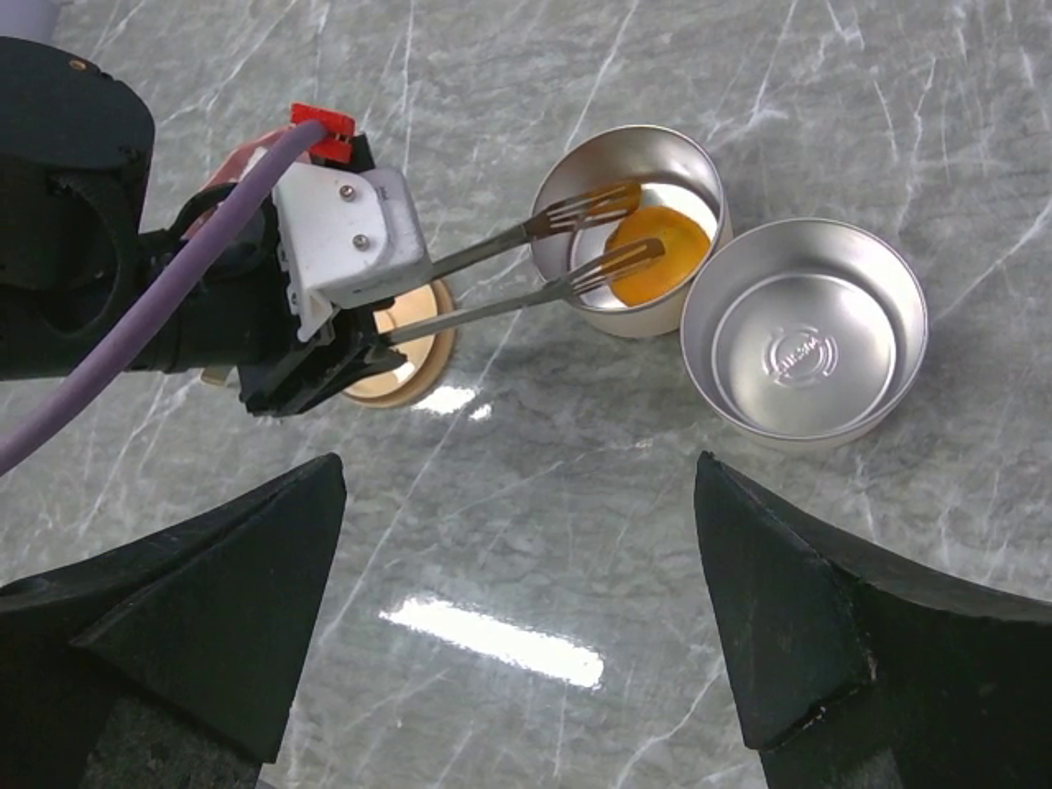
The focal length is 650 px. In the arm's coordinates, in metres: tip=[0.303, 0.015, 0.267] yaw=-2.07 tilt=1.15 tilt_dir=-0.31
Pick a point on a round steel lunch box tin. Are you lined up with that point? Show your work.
Round steel lunch box tin: pixel (567, 173)
Where the gripper would land if it went straight down: (704, 516)
Offset right in the picture ≈ -0.062 m
Offset up in the picture ≈ 0.206 m
Picture right, in the arm's axes = (cos(yaw), sin(yaw)) = (cos(-2.07), sin(-2.07)) = (-0.479, -0.878)
Picture up, in the arm's axes = (-sin(yaw), cos(yaw)) = (0.878, -0.479)
Move = offset right * picture right + offset up * picture up = -0.062 * (-0.479, -0.878) + 0.206 * (0.878, -0.479) = (0.211, -0.044) m
New position = tip + move = (0.303, 0.015) + (0.211, -0.044) = (0.514, -0.029) m
Length of the move = sqrt(0.211^2 + (-0.044)^2) = 0.216 m
Lined up (within 0.02 m)? 0.216 >= 0.02, so no
